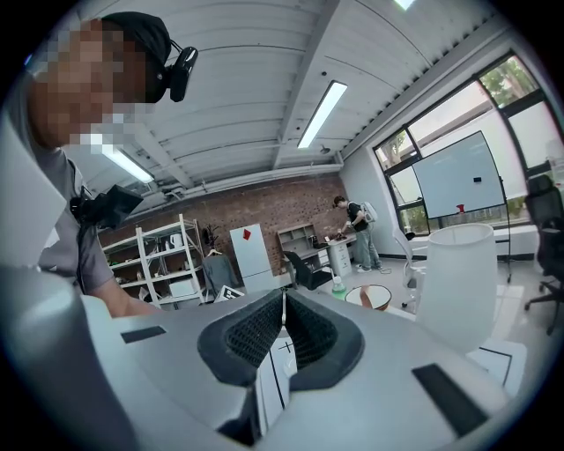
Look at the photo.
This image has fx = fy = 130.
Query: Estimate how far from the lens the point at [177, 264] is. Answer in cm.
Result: 237
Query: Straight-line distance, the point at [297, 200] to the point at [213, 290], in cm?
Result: 260
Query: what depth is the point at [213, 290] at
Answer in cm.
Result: 204
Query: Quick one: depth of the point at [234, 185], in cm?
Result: 266
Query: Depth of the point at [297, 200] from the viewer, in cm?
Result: 319
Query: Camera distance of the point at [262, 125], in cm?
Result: 177
